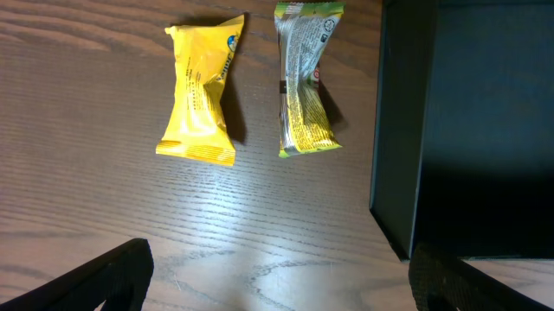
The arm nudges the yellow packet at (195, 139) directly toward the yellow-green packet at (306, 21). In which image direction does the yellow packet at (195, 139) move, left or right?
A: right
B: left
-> A: right
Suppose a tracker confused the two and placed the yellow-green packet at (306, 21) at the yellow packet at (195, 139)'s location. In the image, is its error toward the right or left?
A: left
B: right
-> A: left
